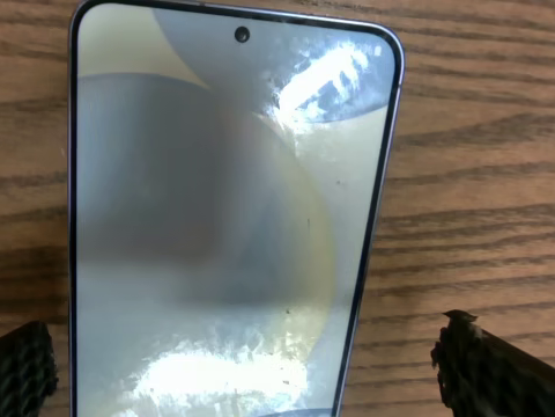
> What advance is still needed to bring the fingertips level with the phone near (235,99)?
1.8 cm
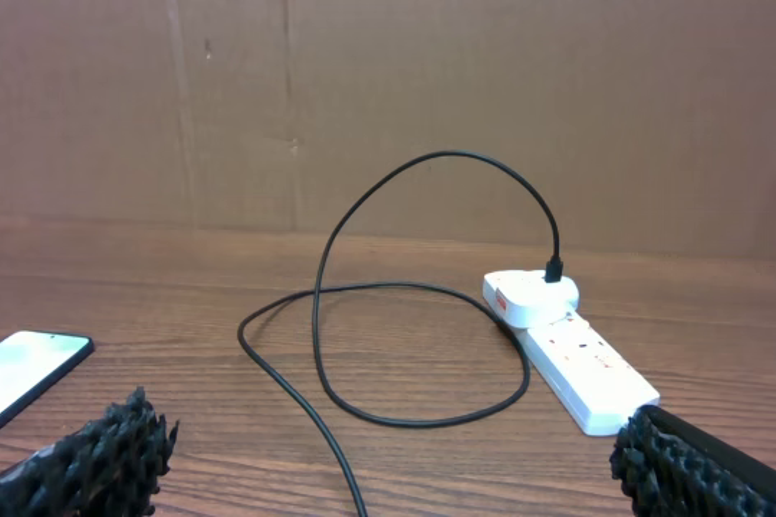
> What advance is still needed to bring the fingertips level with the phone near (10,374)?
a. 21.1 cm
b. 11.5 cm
a. 21.1 cm
